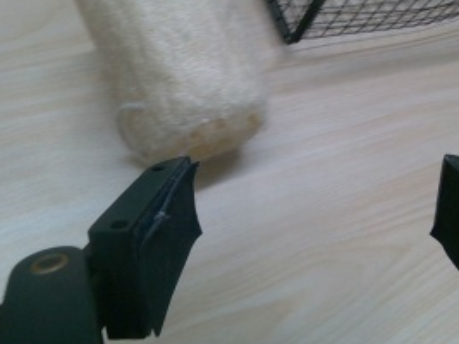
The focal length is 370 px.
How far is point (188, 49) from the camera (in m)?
0.13
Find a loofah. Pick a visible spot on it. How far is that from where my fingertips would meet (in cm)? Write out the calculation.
Where the fingertips would meet: pixel (312, 181), depth ≈ 11.4 cm
Loofah: pixel (162, 21), depth ≈ 13.4 cm
Forward = object depth - fingertip depth = 13.4 - 11.4 = 2.0 cm
Right of the fingertips ≈ -5.2 cm
Down from the fingertips ≈ -5.6 cm
Total distance = sqrt(forward^2 + right^2 + down^2) = sqrt(2.0^2 + (-5.2)^2 + (-5.6)^2) = 7.9 cm
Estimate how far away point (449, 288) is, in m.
0.20
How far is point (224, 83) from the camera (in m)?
0.14
